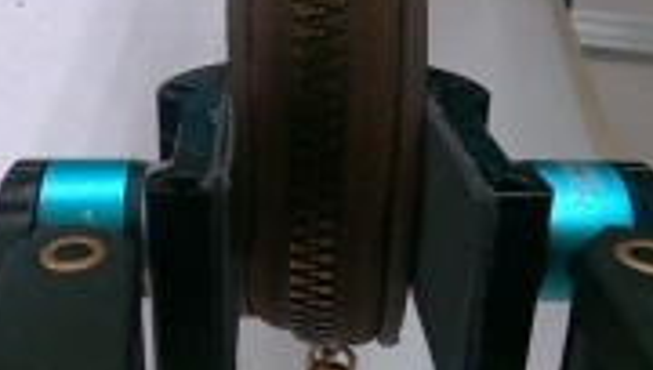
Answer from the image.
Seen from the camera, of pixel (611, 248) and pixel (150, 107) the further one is pixel (150, 107).
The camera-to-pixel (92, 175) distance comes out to 8.5 centimeters.
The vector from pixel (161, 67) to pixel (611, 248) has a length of 20.8 centimeters.
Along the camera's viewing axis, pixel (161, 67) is 26.1 centimeters out.
